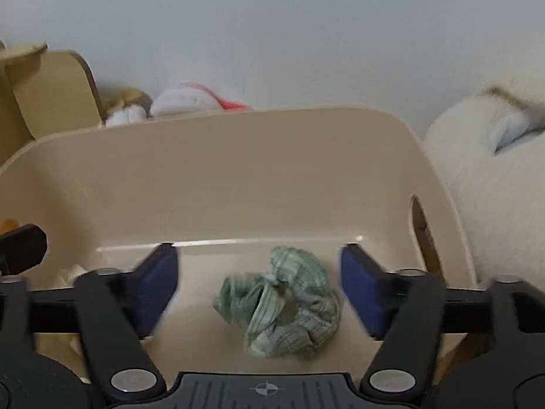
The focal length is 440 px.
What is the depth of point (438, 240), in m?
0.216
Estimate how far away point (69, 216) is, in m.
0.344
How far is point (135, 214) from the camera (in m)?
0.354
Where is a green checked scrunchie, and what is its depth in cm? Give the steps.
Position in the image: (295, 293)
Edges: (244, 333), (328, 281)
Apparent size = √((328 − 244)² + (333 − 281)²) = 99 px
Real size ≈ 6.4 cm
Depth = focal length × real size ÷ apparent size = 440 × 6.4 ÷ 99 = 28.4 cm
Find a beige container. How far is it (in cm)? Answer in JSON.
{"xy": [230, 186], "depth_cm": 33.7}
